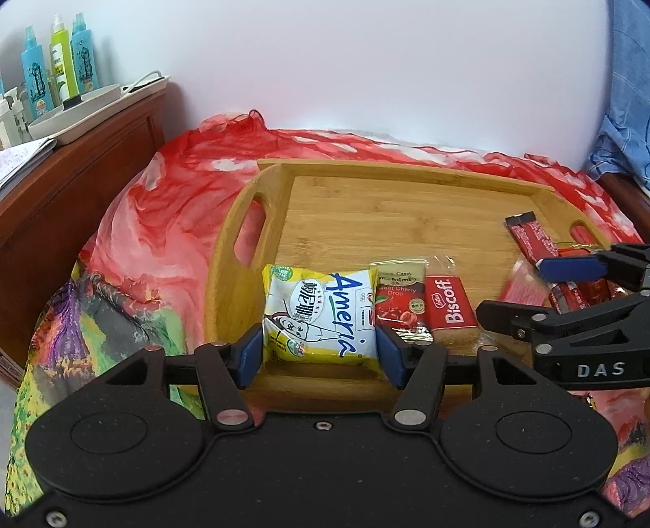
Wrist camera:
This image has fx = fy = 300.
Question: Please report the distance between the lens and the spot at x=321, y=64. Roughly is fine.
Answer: about 46 cm

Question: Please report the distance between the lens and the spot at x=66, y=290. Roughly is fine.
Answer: about 23 cm

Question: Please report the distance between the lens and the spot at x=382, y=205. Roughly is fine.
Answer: about 28 cm

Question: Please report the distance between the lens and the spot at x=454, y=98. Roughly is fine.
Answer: about 49 cm

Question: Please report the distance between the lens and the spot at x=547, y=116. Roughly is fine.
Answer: about 47 cm

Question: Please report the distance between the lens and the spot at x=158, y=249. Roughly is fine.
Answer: about 25 cm

